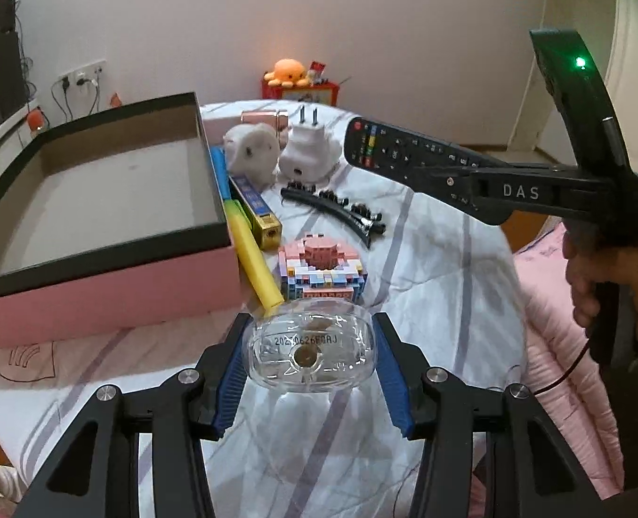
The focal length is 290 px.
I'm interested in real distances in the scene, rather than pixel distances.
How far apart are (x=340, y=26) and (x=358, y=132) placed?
138.8 centimetres

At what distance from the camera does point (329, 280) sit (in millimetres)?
159

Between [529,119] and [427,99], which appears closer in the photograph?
[427,99]

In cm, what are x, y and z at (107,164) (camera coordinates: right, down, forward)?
(-24.4, -10.7, 25.7)

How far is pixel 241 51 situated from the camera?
1.027 metres

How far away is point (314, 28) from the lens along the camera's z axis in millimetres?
1074

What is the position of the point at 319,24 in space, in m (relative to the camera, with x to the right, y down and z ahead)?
(0.016, -1.131, 1.069)

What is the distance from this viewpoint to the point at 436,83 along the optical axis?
5.170 ft

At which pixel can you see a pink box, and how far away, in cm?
[95,284], 11.1 cm

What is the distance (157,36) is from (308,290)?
131.5 cm

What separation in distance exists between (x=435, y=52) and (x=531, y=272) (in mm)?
1668

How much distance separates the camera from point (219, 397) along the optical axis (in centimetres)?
7.1

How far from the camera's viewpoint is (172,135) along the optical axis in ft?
0.998

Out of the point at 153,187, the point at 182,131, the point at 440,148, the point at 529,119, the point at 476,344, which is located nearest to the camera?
the point at 476,344

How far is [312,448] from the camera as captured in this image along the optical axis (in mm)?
110

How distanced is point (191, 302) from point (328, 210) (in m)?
0.130

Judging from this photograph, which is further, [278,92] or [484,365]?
[278,92]

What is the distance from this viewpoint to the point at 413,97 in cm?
160.4

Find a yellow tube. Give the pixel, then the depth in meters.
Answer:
[252, 260], 0.165 meters
